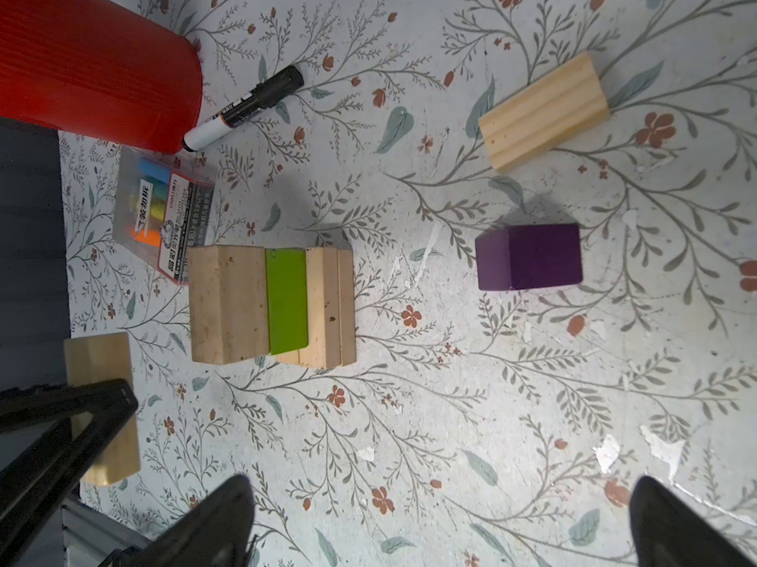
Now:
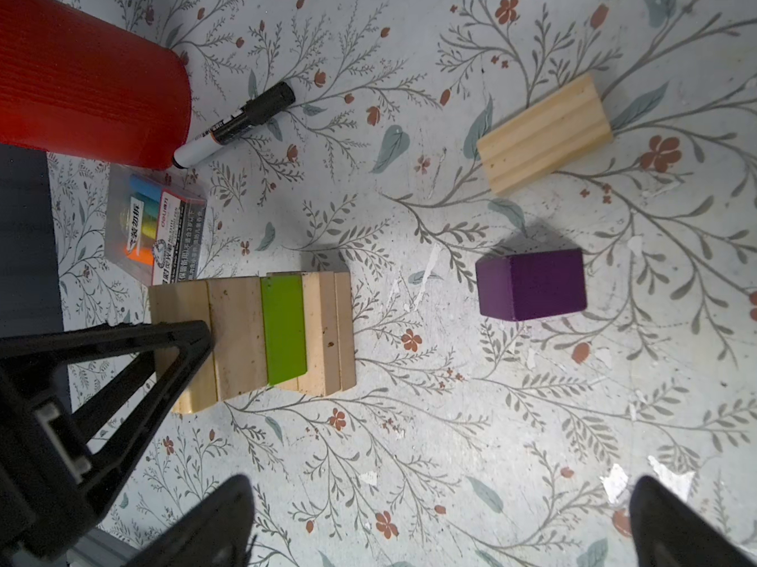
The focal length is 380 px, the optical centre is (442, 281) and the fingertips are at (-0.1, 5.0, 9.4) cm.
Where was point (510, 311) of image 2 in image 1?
[507, 283]
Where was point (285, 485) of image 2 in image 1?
[283, 463]
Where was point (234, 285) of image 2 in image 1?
[240, 253]
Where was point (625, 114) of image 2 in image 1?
[622, 92]
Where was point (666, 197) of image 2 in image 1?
[660, 172]
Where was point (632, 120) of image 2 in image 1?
[629, 98]
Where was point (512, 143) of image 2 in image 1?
[512, 119]
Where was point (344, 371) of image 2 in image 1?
[345, 347]
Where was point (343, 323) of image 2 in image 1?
[344, 299]
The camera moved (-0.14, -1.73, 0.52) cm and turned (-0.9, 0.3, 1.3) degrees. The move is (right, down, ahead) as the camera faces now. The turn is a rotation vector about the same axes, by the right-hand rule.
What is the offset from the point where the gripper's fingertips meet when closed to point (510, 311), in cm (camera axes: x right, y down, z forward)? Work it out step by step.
In image 1: (507, 283)
Lens distortion: small
With the camera's turn undone = (507, 283) rotated by (0.9, -0.3, -1.3) degrees = (505, 276)
Shift in y = 276 - 311 = -35 px
Pixels from centre = 276 - 281 = -5 px
Depth = (focal length * move down - pixels from centre * move ahead) / shift = (380 * (-1.73) - (-5) * 0.52) / (-35) = (-657.4 - (-2.6)) / (-35) = -654.8 / (-35) = 18.7 cm
Right of the camera = (x - centre x) * depth / focal length = (510 - 442) * 18.7 / 380 = 3.3 cm
Down from the camera = (y - centre y) * depth / focal length = (311 - 281) * 18.7 / 380 = 1.5 cm
Offset = (right, down, depth) - fingertips = (3.3, 1.5, 18.7) - (-0.1, 5.0, 9.4) = (3.4, -3.5, 9.3) cm
Would closing now pinch that exact spot? no
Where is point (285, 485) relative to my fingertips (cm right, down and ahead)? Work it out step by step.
In image 1: (283, 463)
Lens distortion: small
With the camera's turn undone = (283, 463) rotated by (0.9, -0.3, -1.3) degrees = (286, 460)
Shift in y = 460 - 485 = -25 px
Pixels from centre = 460 - 281 = 179 px
Depth = (focal length * move down - pixels from centre * move ahead) / shift = (380 * (-1.73) - 179 * 0.52) / (-25) = (-657.4 - 93.08) / (-25) = -750.48 / (-25) = 30.0 cm
Right of the camera: about -12.4 cm
Down from the camera: about 15.1 cm
Offset = (right, down, depth) - fingertips = (-12.4, 15.1, 30.0) - (-0.1, 5.0, 9.4) = (-12.3, 10.1, 20.6) cm
Would closing now pinch that exact spot? no
